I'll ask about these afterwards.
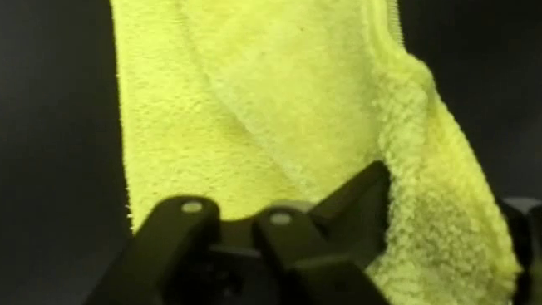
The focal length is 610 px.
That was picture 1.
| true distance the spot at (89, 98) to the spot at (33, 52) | 3.2 centimetres |
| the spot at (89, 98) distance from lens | 27.8 centimetres |
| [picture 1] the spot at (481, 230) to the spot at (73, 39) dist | 19.6 centimetres |
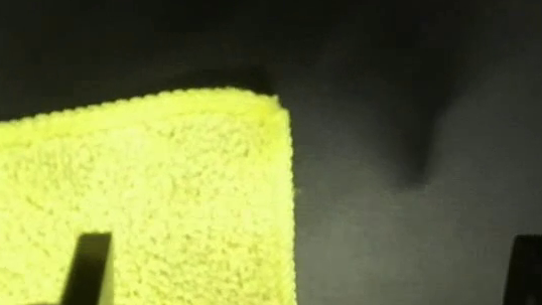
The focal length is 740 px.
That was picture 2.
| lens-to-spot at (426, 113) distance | 18.3 centimetres |
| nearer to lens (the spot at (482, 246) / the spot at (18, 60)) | the spot at (18, 60) |
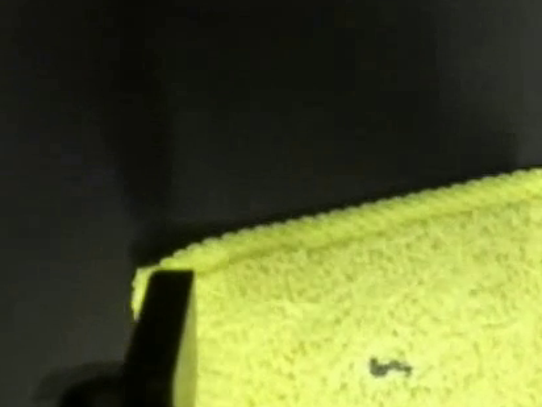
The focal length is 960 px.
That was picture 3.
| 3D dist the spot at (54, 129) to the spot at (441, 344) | 8.7 centimetres |
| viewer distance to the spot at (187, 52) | 16.8 centimetres |
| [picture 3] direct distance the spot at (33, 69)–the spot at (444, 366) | 10.0 centimetres |
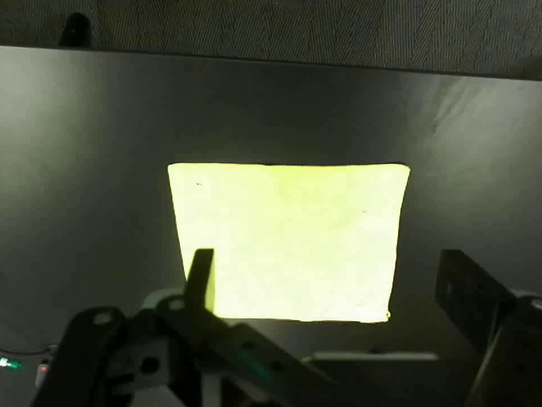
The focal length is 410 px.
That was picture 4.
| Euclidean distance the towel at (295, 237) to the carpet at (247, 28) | 79.5 centimetres |
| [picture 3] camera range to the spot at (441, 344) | 19.5 centimetres |
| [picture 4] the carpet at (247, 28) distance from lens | 122.7 centimetres |
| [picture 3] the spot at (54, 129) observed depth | 17.0 centimetres |
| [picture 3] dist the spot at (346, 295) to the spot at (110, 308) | 4.5 centimetres |
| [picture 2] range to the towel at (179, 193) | 17.6 centimetres |
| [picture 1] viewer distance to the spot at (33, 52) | 27.4 centimetres |
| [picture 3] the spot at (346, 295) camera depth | 18.7 centimetres |
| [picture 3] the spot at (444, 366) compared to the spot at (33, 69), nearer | the spot at (33, 69) |
